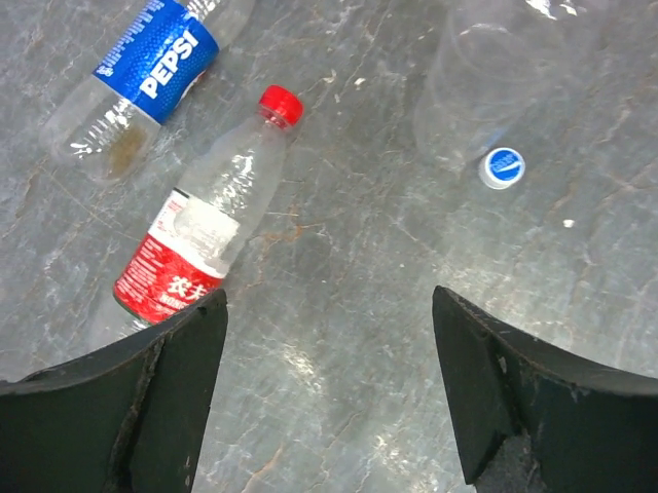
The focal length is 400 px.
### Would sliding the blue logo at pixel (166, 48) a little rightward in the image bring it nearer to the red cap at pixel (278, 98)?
yes

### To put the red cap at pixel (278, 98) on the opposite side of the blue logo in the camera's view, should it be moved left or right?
left

